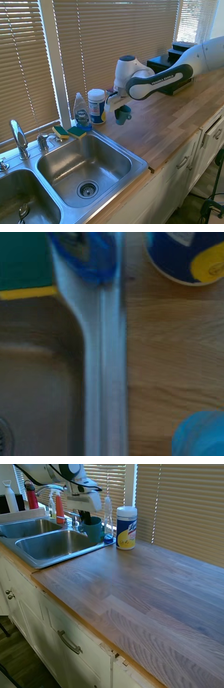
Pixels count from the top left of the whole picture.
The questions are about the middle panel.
the bench at <186, 353>-the point at <21, 374> closer to camera: The bench at <186, 353>
the bench at <186, 353>–the point at <106, 381> distance: 3.6 in
d(the point at <158, 274>, the point at <27, 253>): 5.6 in
farther item, the point at <106, 381> vs the point at <17, 378>: The point at <17, 378>
more remote of the point at <158, 274> and the point at <202, 263>: The point at <158, 274>
measured depth of the point at <27, 253>: 11.5 in
